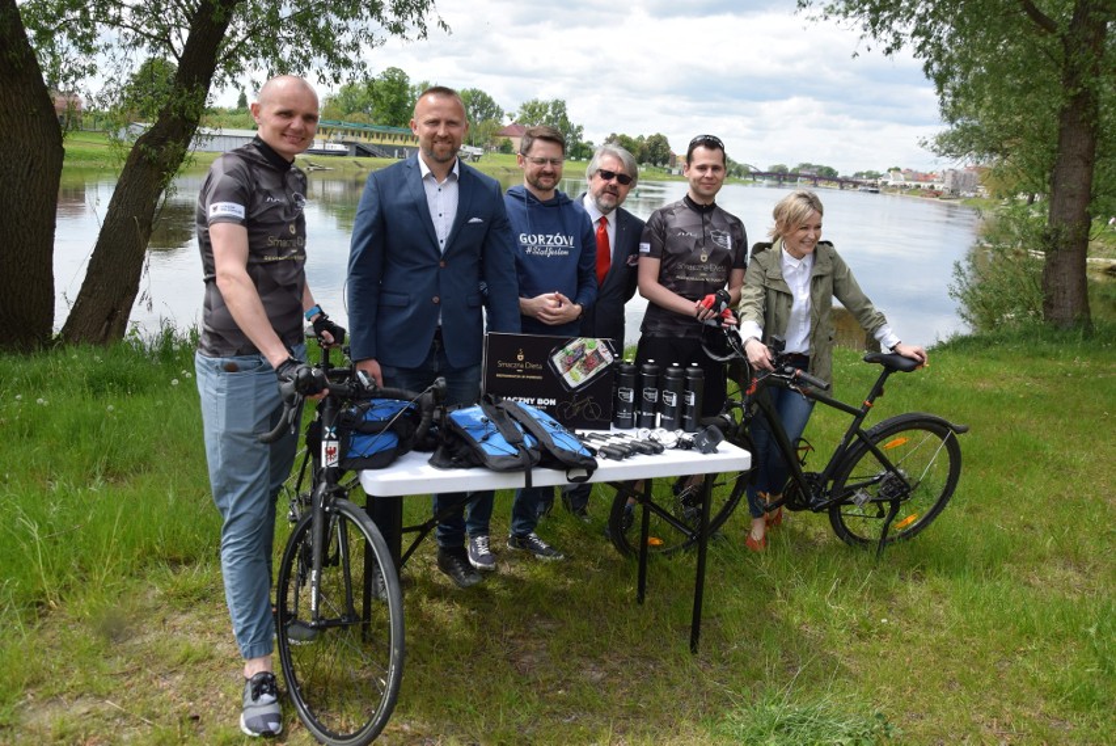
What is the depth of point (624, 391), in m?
3.52
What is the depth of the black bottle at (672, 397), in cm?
351.6
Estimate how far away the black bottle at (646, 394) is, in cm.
354.7
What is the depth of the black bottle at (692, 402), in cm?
353.5
